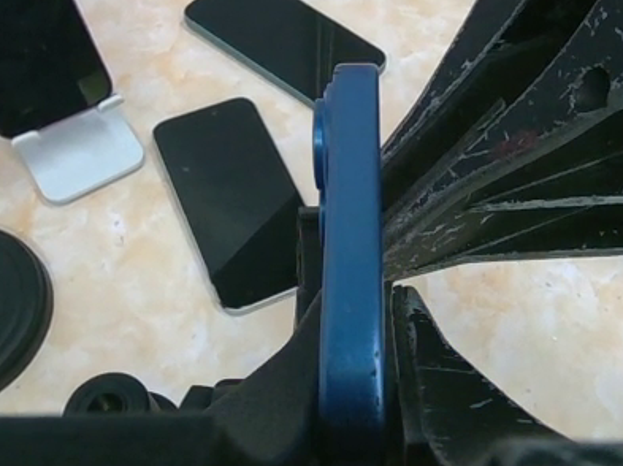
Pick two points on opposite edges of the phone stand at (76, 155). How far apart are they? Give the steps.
Real span ≈ 6.5 cm
Endpoints: (32, 174), (131, 132)
Span in the image = sqrt((131 - 32)^2 + (174 - 132)^2) = 108 px
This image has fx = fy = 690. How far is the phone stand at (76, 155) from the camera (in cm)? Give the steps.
Distance from the camera = focal length * real span / span in the image = 690 * 6.5 / 108 = 41.5 cm
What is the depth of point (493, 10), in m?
0.151
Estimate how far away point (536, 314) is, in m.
0.404
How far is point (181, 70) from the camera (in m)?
0.489
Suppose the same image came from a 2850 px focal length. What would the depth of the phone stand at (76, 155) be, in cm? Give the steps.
Distance from the camera = focal length * real span / span in the image = 2850 * 6.5 / 108 = 171.5 cm
